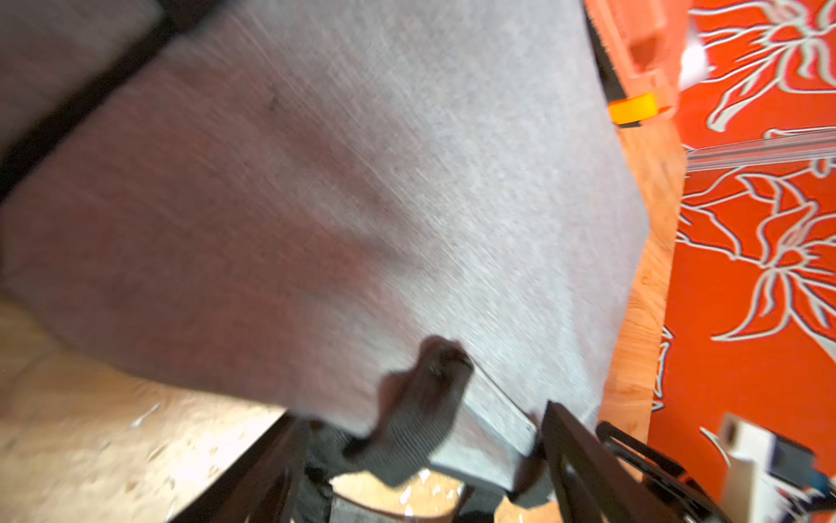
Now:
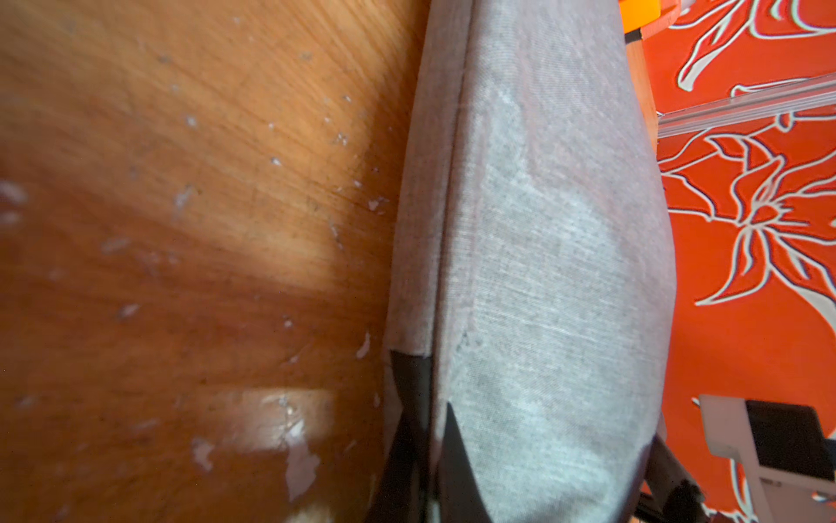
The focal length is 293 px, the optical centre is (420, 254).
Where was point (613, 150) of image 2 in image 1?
[581, 262]
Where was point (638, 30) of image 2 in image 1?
[637, 122]
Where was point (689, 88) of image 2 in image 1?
[720, 129]
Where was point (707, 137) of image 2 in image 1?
[739, 176]
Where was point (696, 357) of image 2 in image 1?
[707, 390]
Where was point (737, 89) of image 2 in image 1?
[771, 132]
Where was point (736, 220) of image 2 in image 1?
[760, 261]
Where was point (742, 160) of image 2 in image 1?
[773, 202]
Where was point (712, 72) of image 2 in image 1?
[744, 117]
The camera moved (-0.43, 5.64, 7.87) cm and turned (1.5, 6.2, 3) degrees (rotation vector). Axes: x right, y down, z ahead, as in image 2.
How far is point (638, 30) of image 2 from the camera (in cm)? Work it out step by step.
Match in image 1: (637, 122)
Lens distortion: small, but non-square pixels can throw off triangulation
Estimated depth ≈ 26.6 cm
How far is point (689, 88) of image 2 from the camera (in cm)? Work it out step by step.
Match in image 1: (720, 129)
Lens distortion: small, but non-square pixels can throw off triangulation
Estimated depth ≈ 56.0 cm
